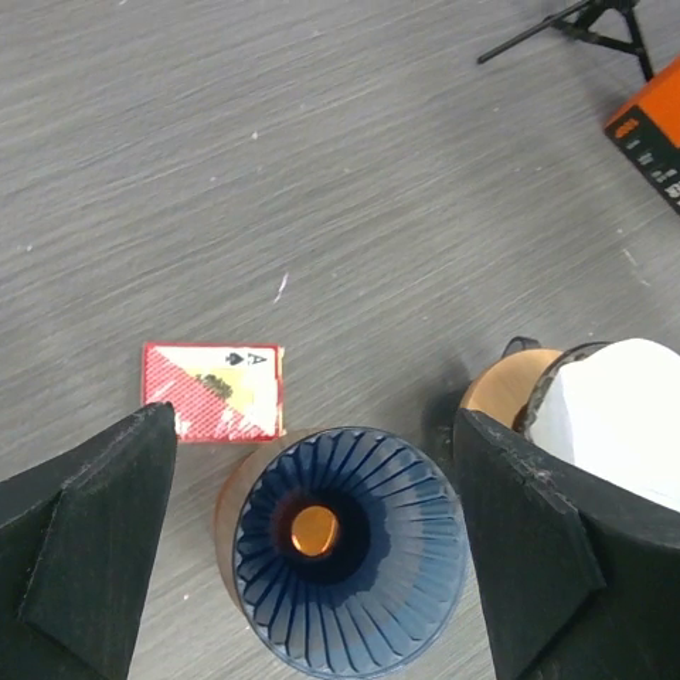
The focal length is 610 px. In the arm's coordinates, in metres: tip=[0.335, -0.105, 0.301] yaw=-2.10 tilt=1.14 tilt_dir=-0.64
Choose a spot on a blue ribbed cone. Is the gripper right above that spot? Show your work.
Blue ribbed cone: pixel (350, 608)
Where the gripper would land: (227, 473)
Gap right in the image ≈ 0.044 m
Gap up in the image ≈ -0.065 m
Image right, in the arm's axes = (cos(yaw), sin(yaw)) = (cos(-2.10), sin(-2.10)) = (-0.505, -0.863)
Image up, in the arm's axes = (-sin(yaw), cos(yaw)) = (0.863, -0.505)
Move = gap right × image right + gap up × image up = 0.044 × (-0.505, -0.863) + (-0.065) × (0.863, -0.505) = (-0.078, -0.005) m
Target = tip + move = (0.335, -0.105) + (-0.078, -0.005) = (0.257, -0.110) m
Distance to move = √((-0.078)² + (-0.005)²) = 0.078 m
Lined up (within 0.02 m)? 0.078 ≥ 0.02, so no
